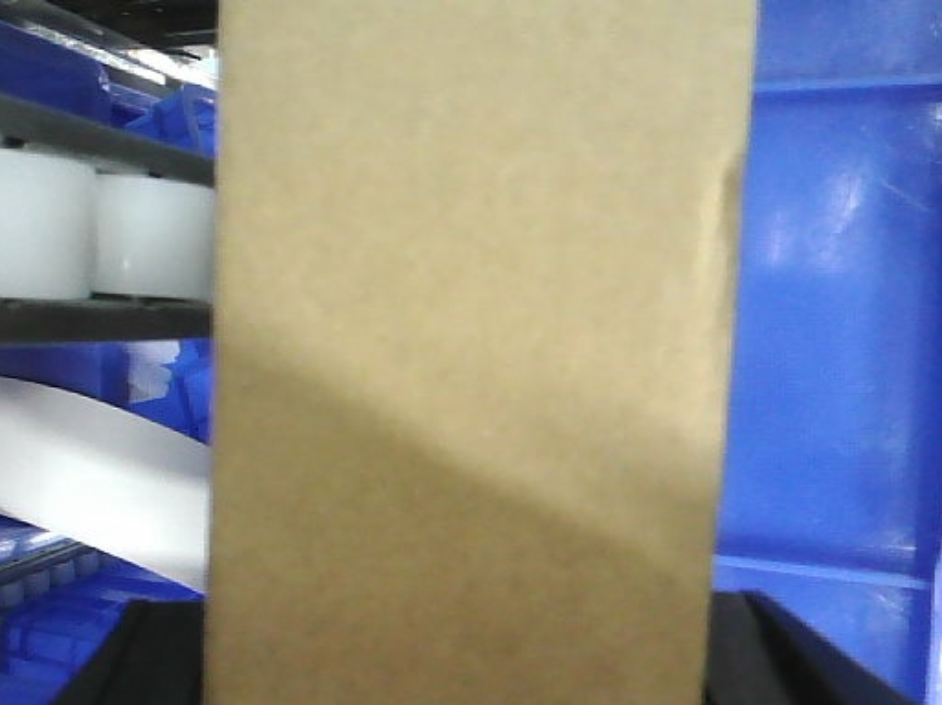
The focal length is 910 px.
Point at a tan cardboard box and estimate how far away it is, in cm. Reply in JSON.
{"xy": [469, 459], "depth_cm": 8.3}
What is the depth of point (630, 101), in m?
0.080
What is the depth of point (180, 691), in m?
0.084
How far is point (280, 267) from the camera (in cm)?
8.4
